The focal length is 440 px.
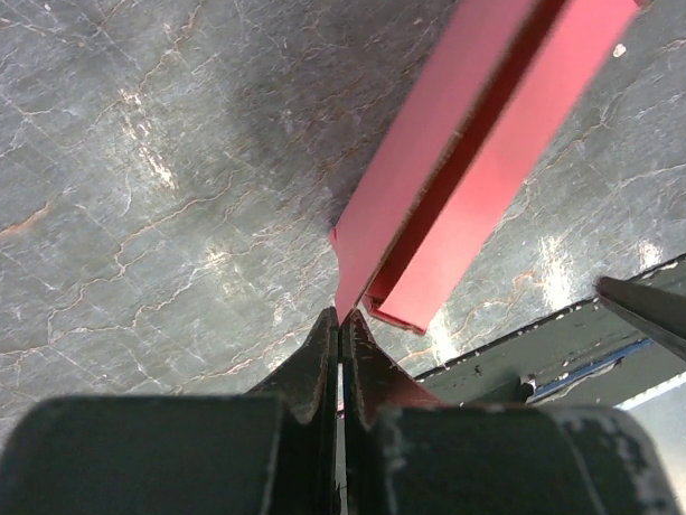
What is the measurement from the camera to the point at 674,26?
0.736ft

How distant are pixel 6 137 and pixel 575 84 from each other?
21.2 centimetres

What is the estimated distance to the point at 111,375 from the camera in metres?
0.23

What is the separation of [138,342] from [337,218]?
0.400ft

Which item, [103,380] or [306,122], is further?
[103,380]

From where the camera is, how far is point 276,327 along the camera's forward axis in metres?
0.24

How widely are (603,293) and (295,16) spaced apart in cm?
15.7

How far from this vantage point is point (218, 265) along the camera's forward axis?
22.1cm

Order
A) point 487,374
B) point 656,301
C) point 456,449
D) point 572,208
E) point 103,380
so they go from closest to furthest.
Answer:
point 456,449 < point 656,301 < point 103,380 < point 572,208 < point 487,374

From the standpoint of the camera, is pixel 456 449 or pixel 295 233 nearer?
pixel 456 449

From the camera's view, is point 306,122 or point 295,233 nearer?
point 306,122

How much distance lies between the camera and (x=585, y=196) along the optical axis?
10.10 inches

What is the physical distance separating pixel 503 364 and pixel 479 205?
0.19 m

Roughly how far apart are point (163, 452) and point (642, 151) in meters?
0.30

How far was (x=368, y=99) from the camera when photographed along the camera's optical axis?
0.668 ft

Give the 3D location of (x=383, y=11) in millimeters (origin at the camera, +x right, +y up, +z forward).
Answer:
(17, 106, 189)

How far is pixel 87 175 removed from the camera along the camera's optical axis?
18.9 centimetres

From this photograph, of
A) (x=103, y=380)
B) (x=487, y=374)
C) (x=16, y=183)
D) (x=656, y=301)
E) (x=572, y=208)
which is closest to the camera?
(x=656, y=301)

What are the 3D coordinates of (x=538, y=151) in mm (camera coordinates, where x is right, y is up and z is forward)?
(64, 34, 142)

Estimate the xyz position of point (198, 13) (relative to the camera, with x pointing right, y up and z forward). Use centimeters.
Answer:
(-5.7, 9.7, 17.4)

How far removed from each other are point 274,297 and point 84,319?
3.69 inches

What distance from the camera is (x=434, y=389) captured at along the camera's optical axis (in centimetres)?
29.3

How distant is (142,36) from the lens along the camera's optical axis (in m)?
0.17
